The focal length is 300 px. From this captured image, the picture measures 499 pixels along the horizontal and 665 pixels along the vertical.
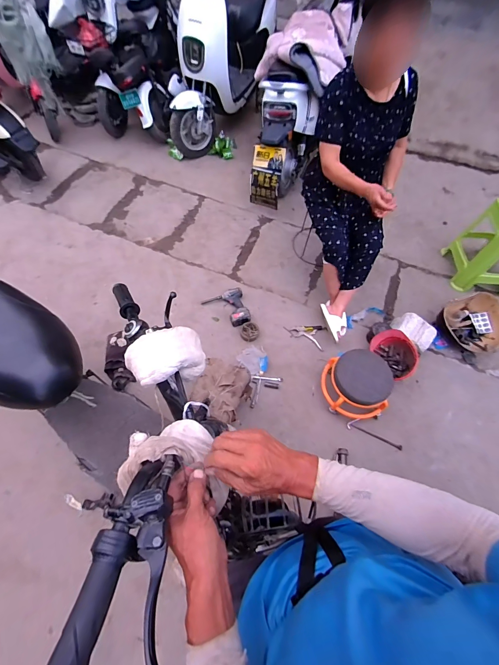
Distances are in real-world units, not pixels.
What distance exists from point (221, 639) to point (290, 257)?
6.364ft

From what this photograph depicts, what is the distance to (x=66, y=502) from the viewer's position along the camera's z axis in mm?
1309

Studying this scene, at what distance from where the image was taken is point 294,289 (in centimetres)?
194.0

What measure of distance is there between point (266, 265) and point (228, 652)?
1850 mm

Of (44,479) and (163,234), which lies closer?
(44,479)

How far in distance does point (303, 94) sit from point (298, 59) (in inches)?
6.50

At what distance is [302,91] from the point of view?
1722mm

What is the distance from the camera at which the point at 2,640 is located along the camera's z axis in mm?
1112

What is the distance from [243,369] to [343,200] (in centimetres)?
96.0

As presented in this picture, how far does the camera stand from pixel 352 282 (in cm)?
165.0

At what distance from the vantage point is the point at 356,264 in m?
1.61

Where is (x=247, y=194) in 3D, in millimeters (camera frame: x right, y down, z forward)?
(-18, -1050, 2302)

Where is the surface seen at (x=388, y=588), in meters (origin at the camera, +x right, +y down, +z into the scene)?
(0.173, 0.318, 0.376)

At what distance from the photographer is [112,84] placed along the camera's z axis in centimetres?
213.8

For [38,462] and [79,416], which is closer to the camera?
[79,416]

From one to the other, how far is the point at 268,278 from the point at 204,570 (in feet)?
5.70

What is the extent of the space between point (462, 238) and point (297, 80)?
139.2 centimetres

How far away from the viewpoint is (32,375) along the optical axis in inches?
32.54

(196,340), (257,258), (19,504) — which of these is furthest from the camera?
(257,258)

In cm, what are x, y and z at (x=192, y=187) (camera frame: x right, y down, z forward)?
(-44.7, -113.2, 236.2)

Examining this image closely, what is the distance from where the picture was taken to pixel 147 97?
2225 mm

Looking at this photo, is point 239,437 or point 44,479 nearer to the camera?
point 239,437

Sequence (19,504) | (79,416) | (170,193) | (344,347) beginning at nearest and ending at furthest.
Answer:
(79,416) → (19,504) → (344,347) → (170,193)
